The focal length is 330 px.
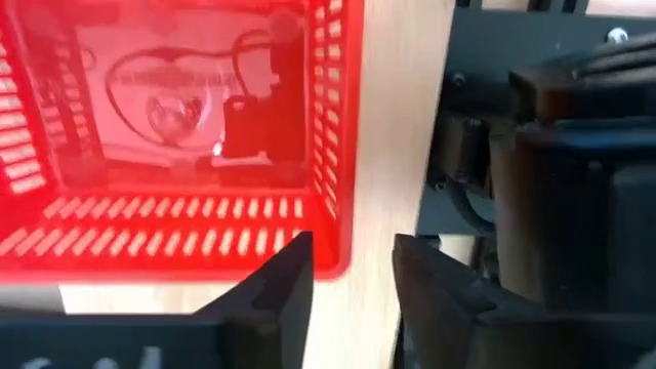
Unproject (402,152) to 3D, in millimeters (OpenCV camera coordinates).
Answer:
(40, -19, 177)

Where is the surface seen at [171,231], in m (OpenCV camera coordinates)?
(-0.067, 0.019, 0.144)

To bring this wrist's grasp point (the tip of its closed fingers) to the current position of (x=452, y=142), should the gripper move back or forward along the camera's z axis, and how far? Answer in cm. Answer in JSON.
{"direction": "forward", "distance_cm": 3.4}

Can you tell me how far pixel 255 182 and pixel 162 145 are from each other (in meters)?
0.050

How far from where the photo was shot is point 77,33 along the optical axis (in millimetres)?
150

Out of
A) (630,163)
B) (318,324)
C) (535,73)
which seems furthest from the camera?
(318,324)

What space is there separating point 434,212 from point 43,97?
8.32 inches

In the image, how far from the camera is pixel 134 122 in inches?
6.43

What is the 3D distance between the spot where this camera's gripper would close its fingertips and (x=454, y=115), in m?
0.070

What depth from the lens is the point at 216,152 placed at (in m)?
0.171

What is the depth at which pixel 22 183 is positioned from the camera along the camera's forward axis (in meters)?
0.148

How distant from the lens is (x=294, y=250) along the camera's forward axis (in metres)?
0.089

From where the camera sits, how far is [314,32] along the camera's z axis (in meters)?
0.149

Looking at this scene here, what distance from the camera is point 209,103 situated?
165 mm

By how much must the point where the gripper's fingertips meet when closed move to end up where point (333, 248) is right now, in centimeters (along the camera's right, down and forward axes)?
(-0.8, 0.5, 1.8)

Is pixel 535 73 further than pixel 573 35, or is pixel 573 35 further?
pixel 573 35

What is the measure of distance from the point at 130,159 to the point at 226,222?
0.064 metres

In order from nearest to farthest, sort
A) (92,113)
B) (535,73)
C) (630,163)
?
(630,163), (535,73), (92,113)

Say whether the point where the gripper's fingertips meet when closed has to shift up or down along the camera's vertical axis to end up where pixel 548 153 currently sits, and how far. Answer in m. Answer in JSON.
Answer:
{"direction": "up", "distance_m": 0.025}

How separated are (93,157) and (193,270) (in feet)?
0.301

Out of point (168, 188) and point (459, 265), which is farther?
point (168, 188)

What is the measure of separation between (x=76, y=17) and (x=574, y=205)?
7.79 inches

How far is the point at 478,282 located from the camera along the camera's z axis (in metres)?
0.071

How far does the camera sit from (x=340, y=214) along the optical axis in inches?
4.70

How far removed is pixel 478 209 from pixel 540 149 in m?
0.148

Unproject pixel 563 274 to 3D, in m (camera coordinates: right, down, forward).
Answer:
(0.052, 0.019, 0.072)

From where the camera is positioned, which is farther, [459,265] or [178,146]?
[178,146]
